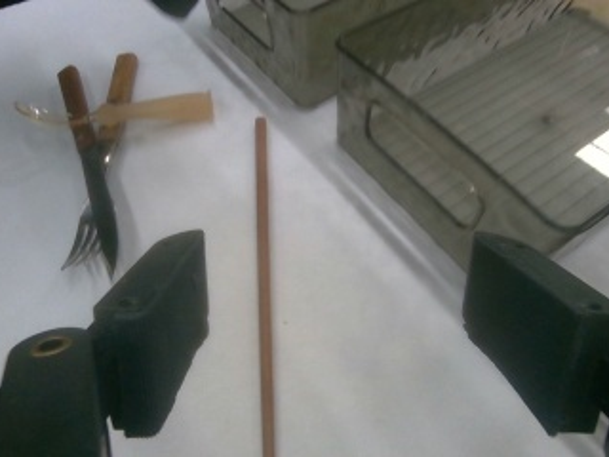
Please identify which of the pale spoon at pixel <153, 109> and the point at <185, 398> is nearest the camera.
point at <185, 398>
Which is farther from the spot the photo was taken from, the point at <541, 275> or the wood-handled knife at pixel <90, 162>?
wood-handled knife at pixel <90, 162>
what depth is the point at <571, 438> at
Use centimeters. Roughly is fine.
19
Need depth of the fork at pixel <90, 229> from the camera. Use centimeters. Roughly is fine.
26
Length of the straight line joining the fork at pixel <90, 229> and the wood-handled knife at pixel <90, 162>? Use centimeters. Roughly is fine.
5
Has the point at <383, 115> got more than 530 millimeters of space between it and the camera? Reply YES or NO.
NO.
